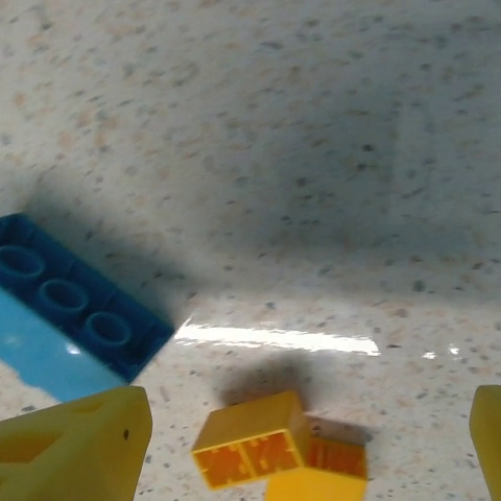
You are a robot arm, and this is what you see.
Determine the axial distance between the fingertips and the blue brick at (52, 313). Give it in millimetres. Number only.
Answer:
24
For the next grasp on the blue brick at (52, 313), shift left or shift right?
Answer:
left
